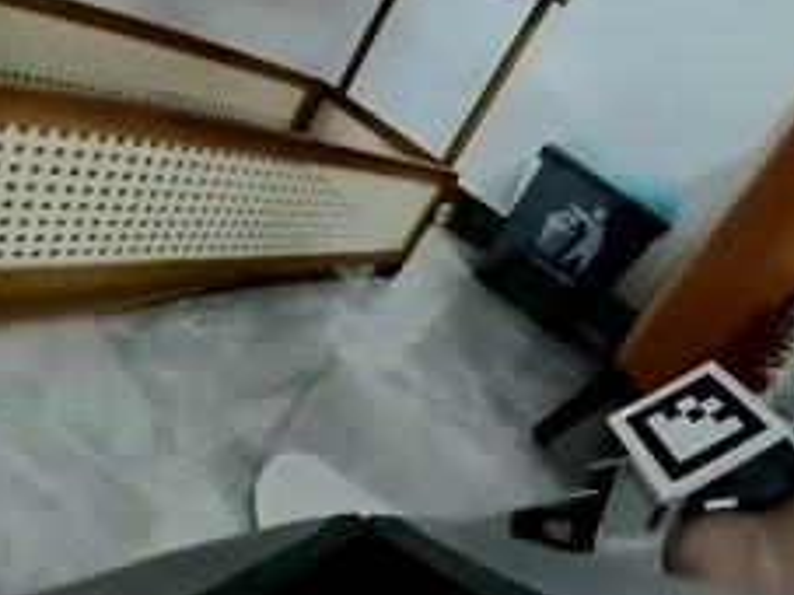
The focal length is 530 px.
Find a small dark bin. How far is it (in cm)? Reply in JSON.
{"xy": [571, 236], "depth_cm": 91.4}
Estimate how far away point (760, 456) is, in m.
0.19
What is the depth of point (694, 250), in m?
0.50
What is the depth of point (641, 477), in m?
0.21
